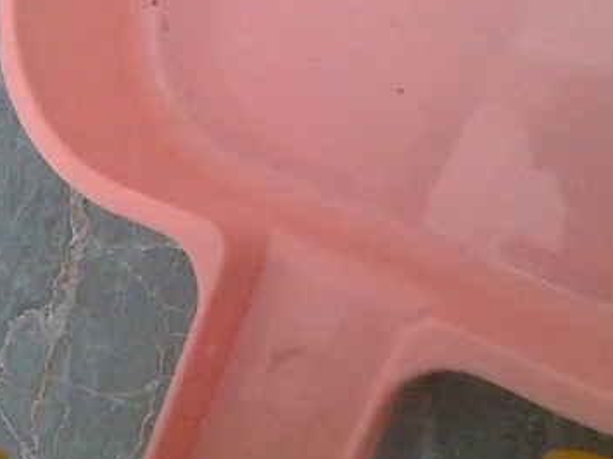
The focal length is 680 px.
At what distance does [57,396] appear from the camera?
0.475 ft

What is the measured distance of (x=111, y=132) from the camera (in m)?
0.109

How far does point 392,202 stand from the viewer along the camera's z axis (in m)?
0.113

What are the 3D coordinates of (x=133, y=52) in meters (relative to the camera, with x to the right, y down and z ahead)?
(-0.033, -0.034, 0.129)

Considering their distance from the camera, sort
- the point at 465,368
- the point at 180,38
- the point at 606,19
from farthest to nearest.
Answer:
the point at 180,38 → the point at 606,19 → the point at 465,368

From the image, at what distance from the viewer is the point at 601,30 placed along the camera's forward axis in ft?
0.324

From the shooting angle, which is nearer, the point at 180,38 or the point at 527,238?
the point at 527,238

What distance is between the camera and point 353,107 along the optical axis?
0.114 metres

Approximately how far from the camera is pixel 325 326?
0.086 meters

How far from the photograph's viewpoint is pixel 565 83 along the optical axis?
0.332ft

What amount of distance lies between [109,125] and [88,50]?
1.6 centimetres

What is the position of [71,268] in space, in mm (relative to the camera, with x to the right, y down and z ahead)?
(-50, 8, 141)

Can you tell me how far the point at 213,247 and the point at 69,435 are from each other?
3.19 inches

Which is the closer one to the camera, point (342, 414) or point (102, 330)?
point (342, 414)

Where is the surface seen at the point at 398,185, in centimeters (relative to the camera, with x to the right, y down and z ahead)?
(1.5, -0.7, 11.2)

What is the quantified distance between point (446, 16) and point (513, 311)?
0.155 ft

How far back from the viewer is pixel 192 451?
0.308 ft

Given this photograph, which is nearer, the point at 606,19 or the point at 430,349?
the point at 430,349

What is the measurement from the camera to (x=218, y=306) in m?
0.088

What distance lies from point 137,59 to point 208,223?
5.5 centimetres

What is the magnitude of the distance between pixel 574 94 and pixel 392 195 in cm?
3.1

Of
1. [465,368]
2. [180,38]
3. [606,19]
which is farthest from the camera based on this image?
[180,38]
